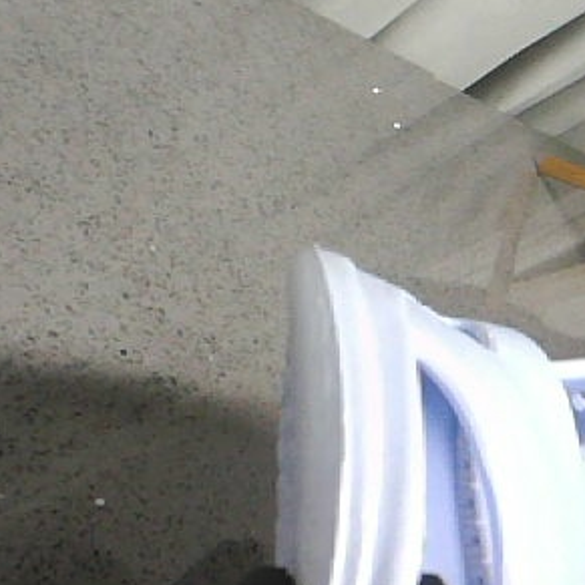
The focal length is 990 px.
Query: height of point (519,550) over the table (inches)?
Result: 6.4 inches
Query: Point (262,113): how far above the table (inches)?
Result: 0.0 inches
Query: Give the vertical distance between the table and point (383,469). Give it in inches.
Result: 6.6 inches
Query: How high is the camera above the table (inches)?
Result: 9.0 inches
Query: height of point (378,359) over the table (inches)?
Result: 6.5 inches
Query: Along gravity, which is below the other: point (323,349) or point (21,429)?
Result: Point (21,429)
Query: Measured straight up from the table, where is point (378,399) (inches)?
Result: 6.5 inches
